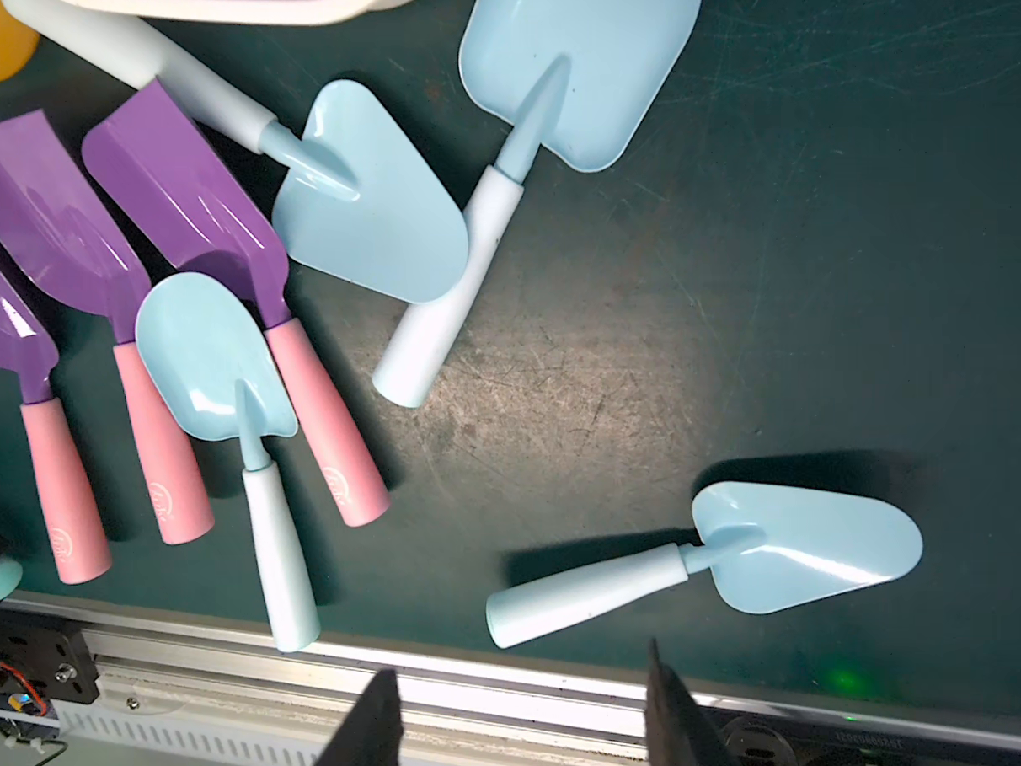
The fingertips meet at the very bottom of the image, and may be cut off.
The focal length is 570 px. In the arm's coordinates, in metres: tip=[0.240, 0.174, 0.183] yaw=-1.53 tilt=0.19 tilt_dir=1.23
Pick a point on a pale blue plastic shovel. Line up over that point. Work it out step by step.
Pale blue plastic shovel: at (794, 546)
Going straight down, the gripper lands at: (586, 353)
Gap right in the picture ≈ 0.100 m
Gap up in the picture ≈ -0.076 m
Picture right, in the arm's axes = (cos(yaw), sin(yaw)) = (cos(-1.53), sin(-1.53)) = (0.041, -0.999)
Picture up, in the arm's axes = (-sin(yaw), cos(yaw)) = (0.999, 0.041)
Move = gap right * picture right + gap up * picture up = 0.100 * (0.041, -0.999) + (-0.076) * (0.999, 0.041) = (-0.072, -0.103) m
Target = tip + move = (0.240, 0.174) + (-0.072, -0.103) = (0.168, 0.071) m
Length of the move = sqrt((-0.072)^2 + (-0.103)^2) = 0.126 m
Already lined up (within 0.02 m)? 0.126 >= 0.02, so no
